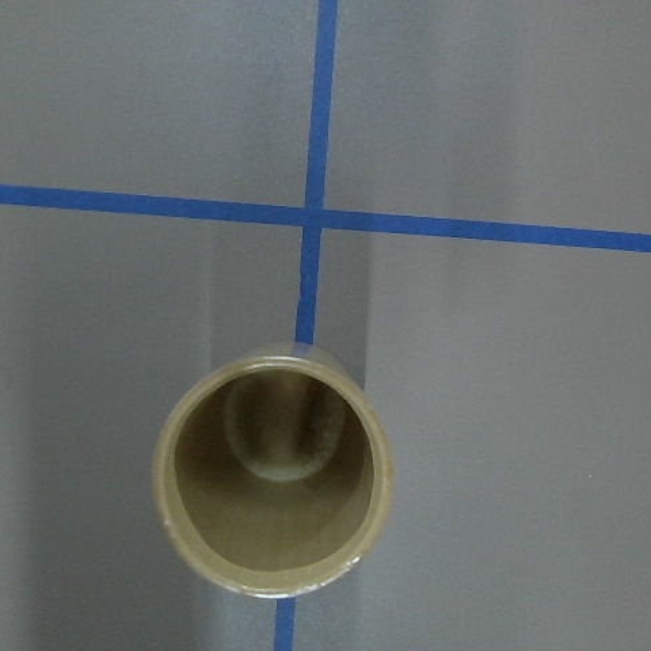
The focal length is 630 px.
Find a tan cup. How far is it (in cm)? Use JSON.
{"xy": [274, 480], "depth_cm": 31.1}
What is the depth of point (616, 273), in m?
0.35
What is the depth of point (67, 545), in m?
0.33
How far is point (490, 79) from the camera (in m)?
0.34
